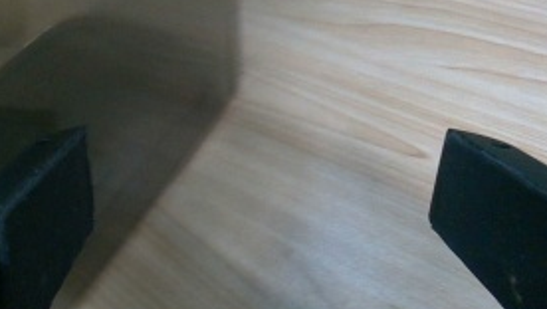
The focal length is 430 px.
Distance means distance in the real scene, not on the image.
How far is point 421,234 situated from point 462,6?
0.120 meters

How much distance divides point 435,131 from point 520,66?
5.1cm

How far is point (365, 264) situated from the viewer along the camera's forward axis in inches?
5.65

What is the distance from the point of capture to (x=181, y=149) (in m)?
0.173

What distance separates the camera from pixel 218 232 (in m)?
0.152

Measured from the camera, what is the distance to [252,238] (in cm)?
15.0

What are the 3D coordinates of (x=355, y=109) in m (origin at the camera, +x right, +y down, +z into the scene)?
(0.033, -0.018, 0.179)

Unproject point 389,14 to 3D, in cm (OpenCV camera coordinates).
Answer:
(5.5, -6.7, 21.1)

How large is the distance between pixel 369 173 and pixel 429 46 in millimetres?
73

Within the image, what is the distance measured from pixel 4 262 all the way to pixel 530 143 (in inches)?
6.67

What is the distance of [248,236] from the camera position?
150 millimetres

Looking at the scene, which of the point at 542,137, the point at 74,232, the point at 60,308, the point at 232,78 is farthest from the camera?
the point at 232,78

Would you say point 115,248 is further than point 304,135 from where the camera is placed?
No

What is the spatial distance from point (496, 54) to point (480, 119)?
1.47 inches

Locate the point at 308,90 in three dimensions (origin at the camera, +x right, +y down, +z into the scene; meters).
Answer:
(0.014, -0.028, 0.186)

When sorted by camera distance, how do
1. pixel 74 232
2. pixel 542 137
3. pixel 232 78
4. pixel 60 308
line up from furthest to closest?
pixel 232 78, pixel 542 137, pixel 60 308, pixel 74 232

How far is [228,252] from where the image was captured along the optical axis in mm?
147

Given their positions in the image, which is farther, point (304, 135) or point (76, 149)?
point (304, 135)

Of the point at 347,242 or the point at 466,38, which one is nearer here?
the point at 347,242

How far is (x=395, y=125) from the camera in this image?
174mm

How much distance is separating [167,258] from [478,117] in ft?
0.417

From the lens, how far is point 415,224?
15.0 centimetres

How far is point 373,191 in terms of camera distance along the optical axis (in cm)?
15.8
